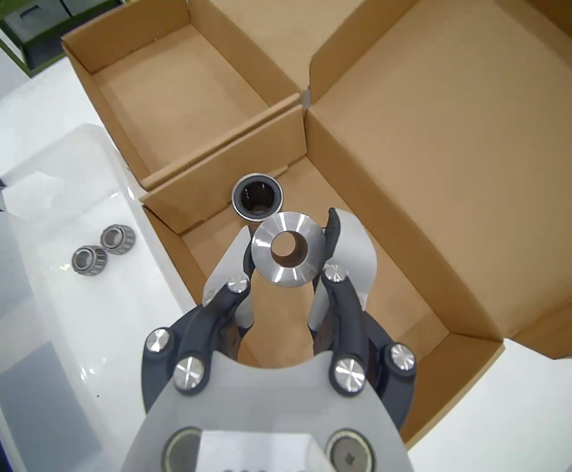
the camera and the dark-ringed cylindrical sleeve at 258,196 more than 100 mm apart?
Yes.
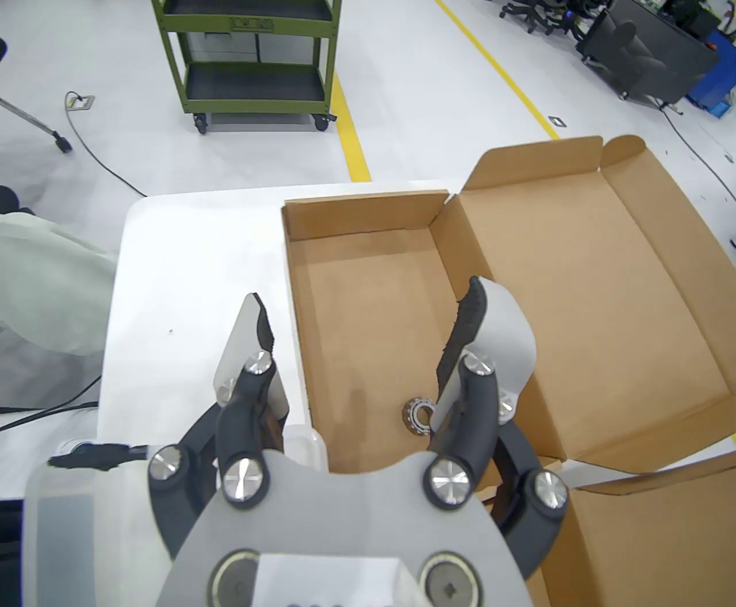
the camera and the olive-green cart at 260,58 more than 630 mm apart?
Yes.
